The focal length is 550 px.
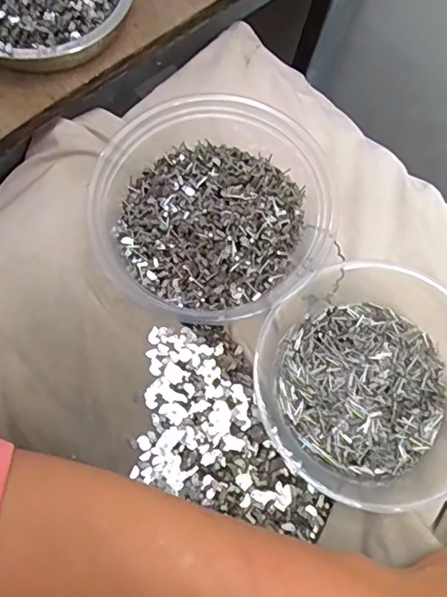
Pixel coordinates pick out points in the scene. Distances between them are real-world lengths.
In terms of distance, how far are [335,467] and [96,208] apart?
18.8cm

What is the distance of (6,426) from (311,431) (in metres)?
0.161

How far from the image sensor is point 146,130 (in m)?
0.301

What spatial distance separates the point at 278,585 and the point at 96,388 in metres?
0.145

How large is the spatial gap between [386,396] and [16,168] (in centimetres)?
27.2

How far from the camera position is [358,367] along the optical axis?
30.1cm

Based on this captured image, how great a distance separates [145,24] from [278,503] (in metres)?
0.300

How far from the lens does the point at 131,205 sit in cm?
30.9

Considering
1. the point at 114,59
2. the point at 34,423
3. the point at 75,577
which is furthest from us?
the point at 114,59

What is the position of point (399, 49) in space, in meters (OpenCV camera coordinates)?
(0.173, -0.245, 0.533)

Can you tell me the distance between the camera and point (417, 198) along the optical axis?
0.364 meters

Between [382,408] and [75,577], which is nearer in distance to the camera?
[75,577]

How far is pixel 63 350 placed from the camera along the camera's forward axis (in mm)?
302

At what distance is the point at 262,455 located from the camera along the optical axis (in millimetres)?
295

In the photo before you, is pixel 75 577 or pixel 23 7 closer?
pixel 75 577

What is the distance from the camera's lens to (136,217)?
305mm

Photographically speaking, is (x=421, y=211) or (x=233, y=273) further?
(x=421, y=211)

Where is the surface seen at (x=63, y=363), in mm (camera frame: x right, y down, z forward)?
(-89, 36, 301)

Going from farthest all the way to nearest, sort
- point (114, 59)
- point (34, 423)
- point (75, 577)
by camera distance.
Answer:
point (114, 59), point (34, 423), point (75, 577)

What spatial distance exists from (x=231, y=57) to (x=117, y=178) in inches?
5.83

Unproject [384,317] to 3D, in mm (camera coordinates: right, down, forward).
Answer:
(90, 10, 313)

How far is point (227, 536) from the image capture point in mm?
212

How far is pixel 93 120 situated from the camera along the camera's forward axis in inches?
14.13
